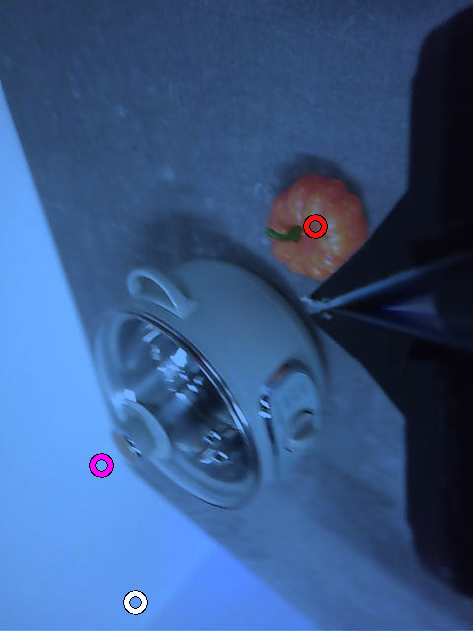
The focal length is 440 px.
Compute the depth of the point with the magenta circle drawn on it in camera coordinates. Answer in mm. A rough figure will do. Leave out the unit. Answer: 1001
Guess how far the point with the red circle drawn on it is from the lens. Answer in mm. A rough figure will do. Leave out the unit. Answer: 337
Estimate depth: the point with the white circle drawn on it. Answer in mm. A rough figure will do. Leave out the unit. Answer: 1213
